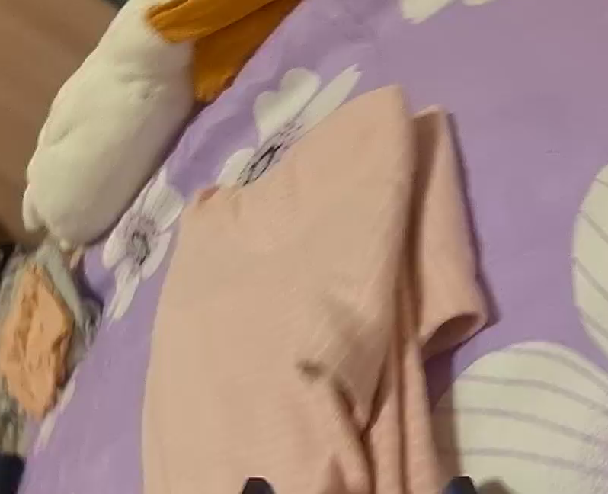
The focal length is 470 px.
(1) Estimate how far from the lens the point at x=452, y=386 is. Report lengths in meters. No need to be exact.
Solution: 0.14 m.
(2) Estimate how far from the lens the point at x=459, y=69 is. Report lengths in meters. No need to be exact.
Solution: 0.28 m.
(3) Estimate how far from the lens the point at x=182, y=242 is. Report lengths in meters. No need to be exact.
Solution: 0.31 m.
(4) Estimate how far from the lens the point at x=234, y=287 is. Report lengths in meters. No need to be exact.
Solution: 0.23 m.
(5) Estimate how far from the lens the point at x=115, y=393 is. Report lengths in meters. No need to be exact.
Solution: 0.44 m.
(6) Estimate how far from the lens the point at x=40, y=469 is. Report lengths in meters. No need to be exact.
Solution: 0.62 m.
